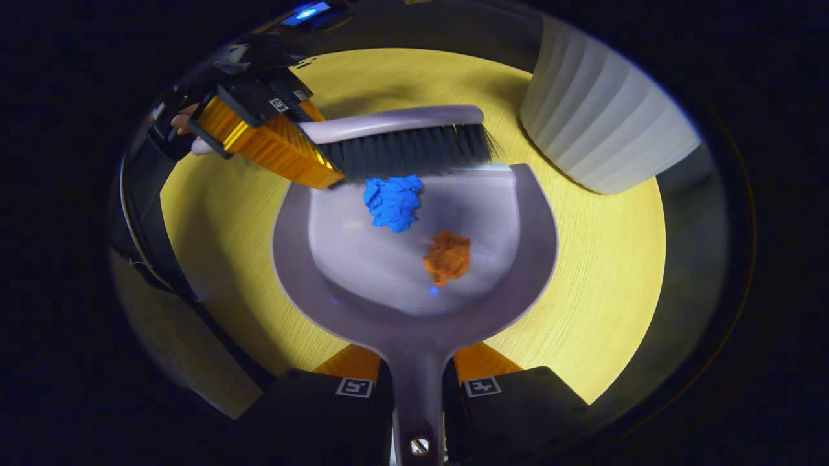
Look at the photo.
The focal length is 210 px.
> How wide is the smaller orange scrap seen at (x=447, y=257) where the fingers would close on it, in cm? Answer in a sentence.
In reality, the smaller orange scrap seen at (x=447, y=257) is 3.3 centimeters wide.
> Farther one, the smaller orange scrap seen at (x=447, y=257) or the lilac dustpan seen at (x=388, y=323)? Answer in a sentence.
Out of the smaller orange scrap seen at (x=447, y=257) and the lilac dustpan seen at (x=388, y=323), the one further from the camera is the smaller orange scrap.
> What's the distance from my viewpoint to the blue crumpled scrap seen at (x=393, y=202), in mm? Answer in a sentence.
Measured from the camera, the blue crumpled scrap seen at (x=393, y=202) is 163 millimeters away.
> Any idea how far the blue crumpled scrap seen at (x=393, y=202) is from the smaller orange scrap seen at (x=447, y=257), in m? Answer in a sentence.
The Euclidean distance from the blue crumpled scrap seen at (x=393, y=202) to the smaller orange scrap seen at (x=447, y=257) measures 0.066 meters.
